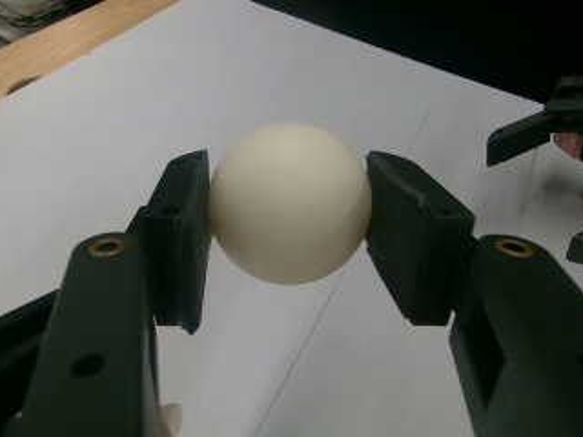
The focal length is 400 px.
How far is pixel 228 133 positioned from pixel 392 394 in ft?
0.709

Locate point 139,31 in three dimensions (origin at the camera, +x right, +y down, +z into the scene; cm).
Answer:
(-15.6, -19.1, 39.2)

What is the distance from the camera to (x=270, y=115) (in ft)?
1.103

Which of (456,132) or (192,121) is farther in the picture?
(456,132)

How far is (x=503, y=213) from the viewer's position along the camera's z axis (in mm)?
302

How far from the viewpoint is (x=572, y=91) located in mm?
266

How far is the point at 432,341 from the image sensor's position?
228 millimetres

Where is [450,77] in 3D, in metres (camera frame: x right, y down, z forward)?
(0.162, -0.145, 0.416)

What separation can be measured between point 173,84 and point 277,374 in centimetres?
26.4

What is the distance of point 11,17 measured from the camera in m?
1.631

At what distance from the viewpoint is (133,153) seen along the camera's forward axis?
28.2cm

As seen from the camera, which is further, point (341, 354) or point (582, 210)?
point (582, 210)

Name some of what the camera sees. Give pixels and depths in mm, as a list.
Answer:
- small white ball [288,201]: 90 mm

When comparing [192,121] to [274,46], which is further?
[274,46]

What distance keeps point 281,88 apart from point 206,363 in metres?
0.257

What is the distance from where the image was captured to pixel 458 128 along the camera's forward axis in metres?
0.362

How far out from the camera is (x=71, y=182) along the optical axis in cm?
25.6

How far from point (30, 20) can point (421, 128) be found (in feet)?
6.460
